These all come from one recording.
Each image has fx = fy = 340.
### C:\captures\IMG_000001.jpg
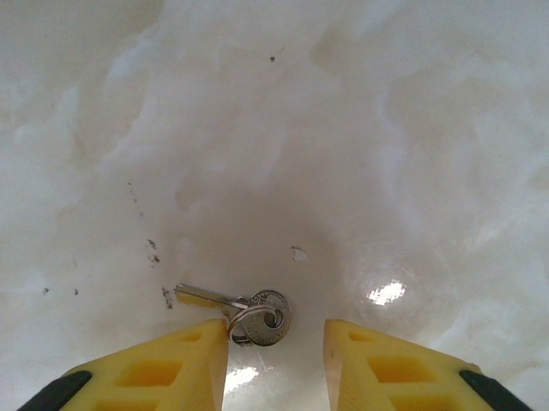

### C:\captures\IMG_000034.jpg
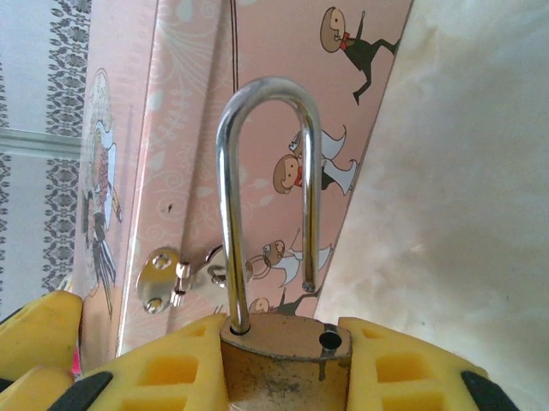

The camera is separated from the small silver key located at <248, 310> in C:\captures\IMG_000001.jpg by 9.8 cm.
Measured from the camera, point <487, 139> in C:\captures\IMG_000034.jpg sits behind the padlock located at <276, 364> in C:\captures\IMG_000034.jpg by 3.1 cm.
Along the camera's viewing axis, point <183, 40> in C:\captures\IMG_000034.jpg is 8.5 cm out.
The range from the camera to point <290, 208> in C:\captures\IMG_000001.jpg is 9.7 cm.
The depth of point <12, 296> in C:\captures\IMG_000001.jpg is 9.3 cm.
